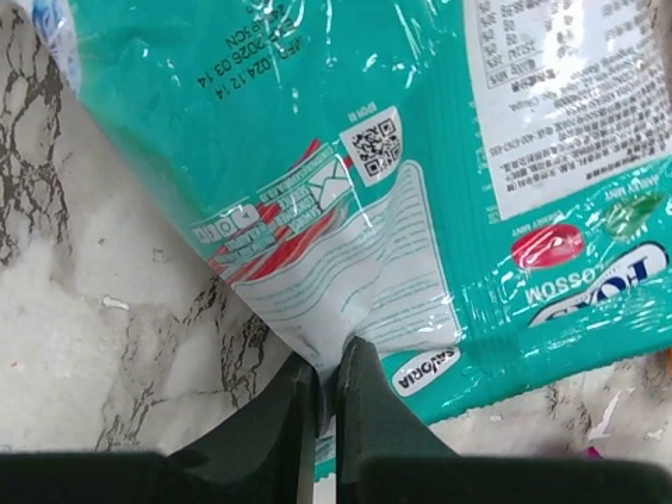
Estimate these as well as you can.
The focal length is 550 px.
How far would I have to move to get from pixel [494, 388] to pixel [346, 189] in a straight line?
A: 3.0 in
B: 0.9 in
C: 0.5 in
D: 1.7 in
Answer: A
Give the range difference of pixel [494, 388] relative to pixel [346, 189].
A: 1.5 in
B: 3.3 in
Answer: A
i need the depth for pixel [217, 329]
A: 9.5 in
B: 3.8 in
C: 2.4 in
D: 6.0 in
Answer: D
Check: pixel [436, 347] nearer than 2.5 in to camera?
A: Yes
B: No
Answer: B
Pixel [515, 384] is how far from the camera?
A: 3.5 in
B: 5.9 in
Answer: B
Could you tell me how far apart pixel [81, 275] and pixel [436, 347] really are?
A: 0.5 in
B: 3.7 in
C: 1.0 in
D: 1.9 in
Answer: B
